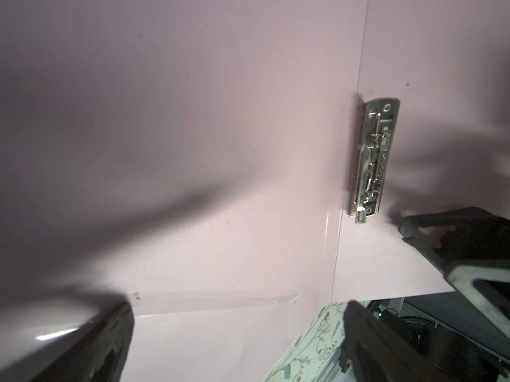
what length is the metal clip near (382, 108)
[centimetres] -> ~10 cm.
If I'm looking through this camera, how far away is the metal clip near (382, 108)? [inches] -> ~6 in.
